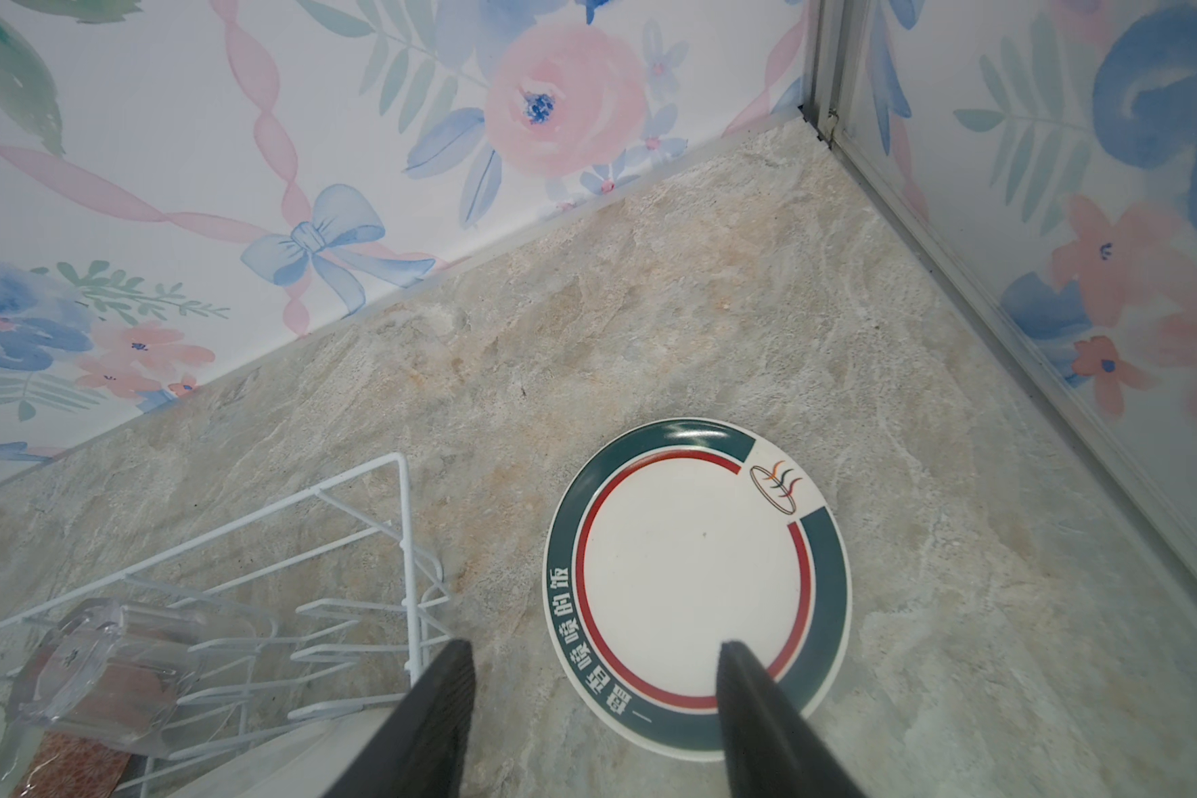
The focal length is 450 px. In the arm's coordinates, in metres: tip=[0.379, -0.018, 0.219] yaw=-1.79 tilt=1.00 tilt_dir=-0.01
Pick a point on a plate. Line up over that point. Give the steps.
Plate: at (693, 556)
Spot straight below the gripper: (693, 668)
Gap right in the picture ~ 0.006 m
Gap up in the picture ~ 0.059 m
Picture right, in the arm's axes = (cos(yaw), sin(yaw)) = (cos(-1.79), sin(-1.79)) = (-0.217, -0.976)
Picture up, in the arm's axes = (-sin(yaw), cos(yaw)) = (0.976, -0.217)
Move = gap right * picture right + gap up * picture up = 0.006 * (-0.217, -0.976) + 0.059 * (0.976, -0.217) = (0.056, -0.019) m
Target = tip + move = (0.379, -0.018) + (0.056, -0.019) = (0.435, -0.037) m
Length of the move = sqrt(0.056**2 + (-0.019)**2) = 0.059 m
Lined up before moving (within 0.02 m)? 0.059 >= 0.02, so no
